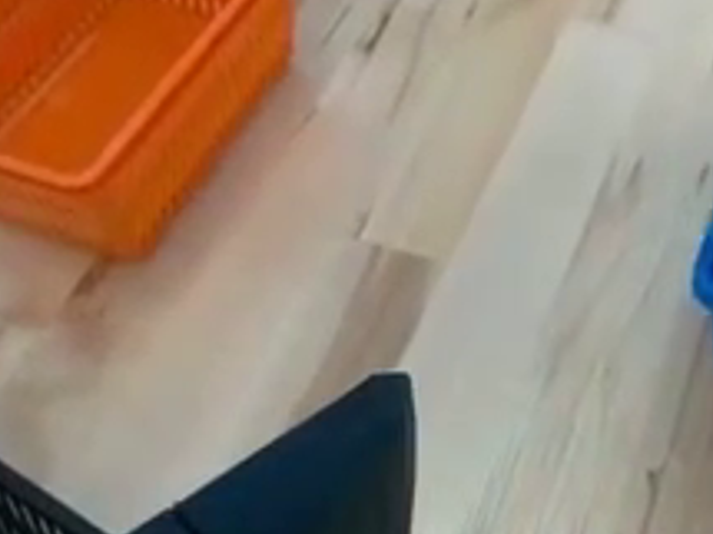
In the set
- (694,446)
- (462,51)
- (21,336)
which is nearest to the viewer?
(694,446)

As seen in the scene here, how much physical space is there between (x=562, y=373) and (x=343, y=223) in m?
0.109

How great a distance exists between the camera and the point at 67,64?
1.626 feet

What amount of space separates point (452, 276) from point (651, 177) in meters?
0.091

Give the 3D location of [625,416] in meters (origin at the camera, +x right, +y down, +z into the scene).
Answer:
(0.092, 0.051, 0.357)

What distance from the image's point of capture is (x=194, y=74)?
0.403m

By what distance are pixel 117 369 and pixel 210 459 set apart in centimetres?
5.4

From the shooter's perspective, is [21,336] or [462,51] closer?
[21,336]

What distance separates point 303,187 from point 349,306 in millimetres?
64

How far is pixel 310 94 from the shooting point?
47.7 centimetres

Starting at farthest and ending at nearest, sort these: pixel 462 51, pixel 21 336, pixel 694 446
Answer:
pixel 462 51
pixel 21 336
pixel 694 446

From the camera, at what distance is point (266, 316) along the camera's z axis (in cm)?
40.8

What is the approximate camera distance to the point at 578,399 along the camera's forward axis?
1.196 ft

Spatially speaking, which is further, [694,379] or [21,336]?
[21,336]

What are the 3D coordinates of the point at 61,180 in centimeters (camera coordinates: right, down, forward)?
(-9.5, -2.9, 37.6)

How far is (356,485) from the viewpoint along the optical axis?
0.084 meters

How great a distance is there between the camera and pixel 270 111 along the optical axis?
0.473 metres

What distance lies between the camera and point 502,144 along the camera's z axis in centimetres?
44.2

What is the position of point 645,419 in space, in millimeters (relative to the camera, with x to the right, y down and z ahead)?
(98, 52, 356)

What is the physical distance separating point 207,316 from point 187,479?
2.57 inches

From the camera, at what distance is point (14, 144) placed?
47.3 centimetres

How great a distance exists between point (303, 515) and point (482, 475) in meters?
0.287
